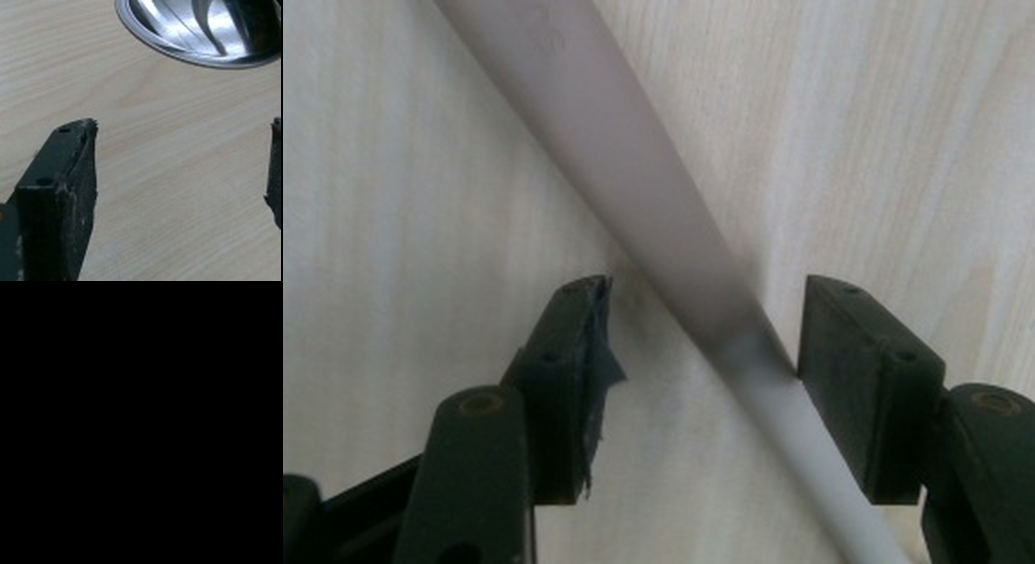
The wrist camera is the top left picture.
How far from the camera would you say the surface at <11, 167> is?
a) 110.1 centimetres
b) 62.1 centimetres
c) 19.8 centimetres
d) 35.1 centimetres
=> c) 19.8 centimetres
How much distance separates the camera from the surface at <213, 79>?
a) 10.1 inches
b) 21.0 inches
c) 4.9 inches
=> a) 10.1 inches
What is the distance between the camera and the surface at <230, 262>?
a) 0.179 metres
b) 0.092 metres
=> a) 0.179 metres
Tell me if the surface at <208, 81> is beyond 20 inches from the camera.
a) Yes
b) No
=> b) No
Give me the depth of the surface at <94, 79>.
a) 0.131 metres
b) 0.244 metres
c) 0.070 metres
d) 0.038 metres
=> b) 0.244 metres
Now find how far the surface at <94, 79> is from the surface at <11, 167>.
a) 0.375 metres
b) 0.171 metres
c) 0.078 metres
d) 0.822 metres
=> c) 0.078 metres
